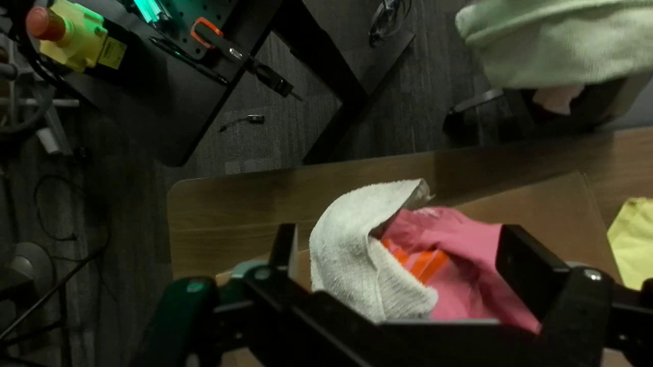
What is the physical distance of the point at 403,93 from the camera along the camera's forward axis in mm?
1419

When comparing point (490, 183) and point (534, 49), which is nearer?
point (534, 49)

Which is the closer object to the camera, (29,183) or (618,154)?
(618,154)

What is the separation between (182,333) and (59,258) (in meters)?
2.155

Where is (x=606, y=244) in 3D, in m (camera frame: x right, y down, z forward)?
(0.282, 0.061, 0.380)

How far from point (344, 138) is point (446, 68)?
45.6 cm

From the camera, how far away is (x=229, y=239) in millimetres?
786

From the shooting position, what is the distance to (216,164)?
1.604 metres

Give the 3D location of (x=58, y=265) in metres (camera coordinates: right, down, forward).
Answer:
(-1.303, 0.391, 1.812)

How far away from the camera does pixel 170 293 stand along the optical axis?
0.104 meters

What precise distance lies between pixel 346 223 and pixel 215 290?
0.972 feet

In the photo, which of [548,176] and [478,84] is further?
[478,84]

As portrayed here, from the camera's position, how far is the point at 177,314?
0.095 m

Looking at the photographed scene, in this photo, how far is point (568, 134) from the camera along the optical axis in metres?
0.659

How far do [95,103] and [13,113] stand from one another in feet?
5.115

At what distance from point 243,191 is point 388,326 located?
27.91 inches

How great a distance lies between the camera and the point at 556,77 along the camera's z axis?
368mm

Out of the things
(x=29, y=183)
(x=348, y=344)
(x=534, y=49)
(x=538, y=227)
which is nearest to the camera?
(x=348, y=344)

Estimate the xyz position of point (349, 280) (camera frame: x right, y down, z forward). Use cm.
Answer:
(2.2, 9.9, 38.7)

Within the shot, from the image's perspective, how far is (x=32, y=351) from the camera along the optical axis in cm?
179.7

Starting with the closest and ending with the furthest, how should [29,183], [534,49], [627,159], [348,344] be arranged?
1. [348,344]
2. [534,49]
3. [627,159]
4. [29,183]

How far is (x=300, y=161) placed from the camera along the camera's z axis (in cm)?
151.4

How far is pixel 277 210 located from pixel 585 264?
1.724 feet
